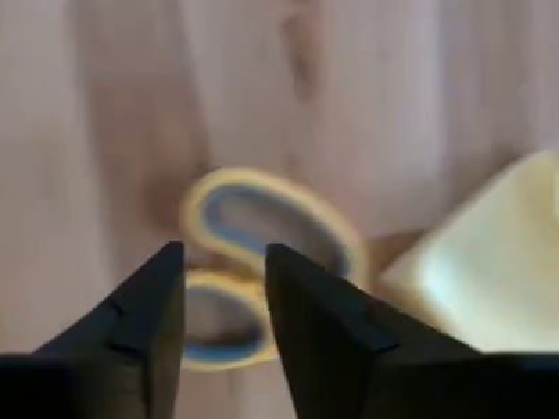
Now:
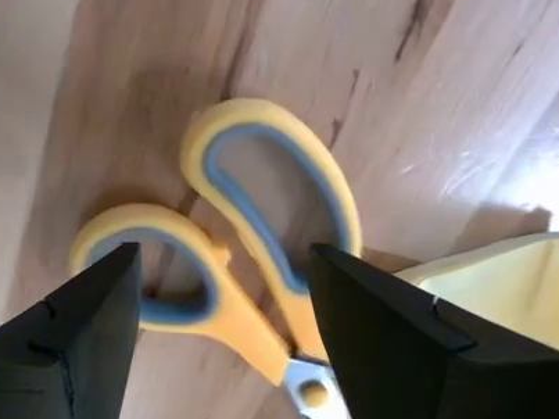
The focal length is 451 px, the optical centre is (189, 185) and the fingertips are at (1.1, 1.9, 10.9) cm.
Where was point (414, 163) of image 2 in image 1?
[365, 160]
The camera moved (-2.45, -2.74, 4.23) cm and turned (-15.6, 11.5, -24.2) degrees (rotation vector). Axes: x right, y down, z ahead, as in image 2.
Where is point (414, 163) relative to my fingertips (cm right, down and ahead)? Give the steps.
Same point in image 1: (365, 160)
Lens distortion: small
Corrected for the turn = (365, 160) rotated by (15.6, -11.5, 24.2) degrees = (293, 96)
Parallax in x = 293 - 414 = -121 px
Pixels from centre = 293 - 189 = 104 px
Depth = (focal length × move right - pixels from centre × move ahead) / parallax = (451 × (-2.45) - 104 × 4.23) / (-121) = (-1104.95 - 439.92) / (-121) = -1544.87 / (-121) = 12.8 cm
Right of the camera = (x - centre x) × depth / focal length = (414 - 189) × 12.8 / 451 = 6.4 cm
Down from the camera = (y - centre y) × depth / focal length = (163 - 185) × 12.8 / 451 = -0.6 cm
Offset = (right, down, depth) - fingertips = (6.4, -0.6, 12.8) - (1.1, 1.9, 10.9) = (5.3, -2.5, 1.9) cm
Is that point where the fingertips would close? no
